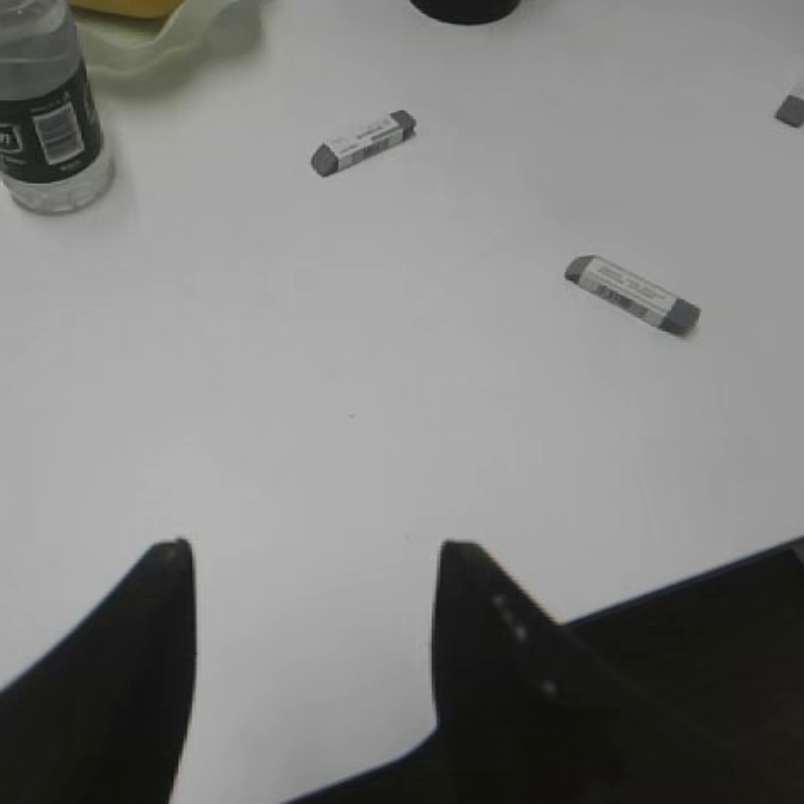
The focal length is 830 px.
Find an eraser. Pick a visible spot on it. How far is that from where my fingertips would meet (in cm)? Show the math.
Where the fingertips would meet: pixel (311, 598), depth: about 12.0 cm
Eraser: pixel (597, 276), depth: about 42.0 cm
Ahead = object depth - fingertip depth = 42.0 - 12.0 = 30.0 cm
Right of the fingertips: about 14.9 cm
Down from the fingertips: about -8.3 cm
Total distance = sqrt(ahead^2 + right^2 + down^2) = sqrt(30.0^2 + 14.9^2 + (-8.3)^2) = 34.5 cm
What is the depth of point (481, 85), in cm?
51.3
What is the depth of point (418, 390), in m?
0.40
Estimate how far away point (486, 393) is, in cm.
39.3
